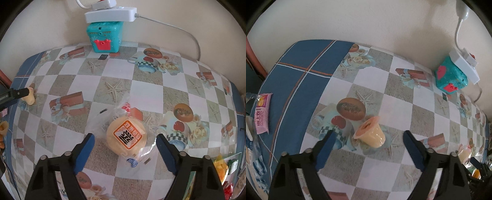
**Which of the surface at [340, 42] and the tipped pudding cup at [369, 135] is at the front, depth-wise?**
The tipped pudding cup at [369, 135].

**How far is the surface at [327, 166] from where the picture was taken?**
125 millimetres.

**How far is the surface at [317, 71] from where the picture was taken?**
190 millimetres.

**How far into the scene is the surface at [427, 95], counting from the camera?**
200 millimetres.

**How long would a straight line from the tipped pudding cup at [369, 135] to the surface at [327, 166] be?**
97 millimetres.

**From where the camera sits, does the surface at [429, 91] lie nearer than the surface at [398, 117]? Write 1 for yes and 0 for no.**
0

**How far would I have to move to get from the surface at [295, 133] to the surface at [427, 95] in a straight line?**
302 millimetres.

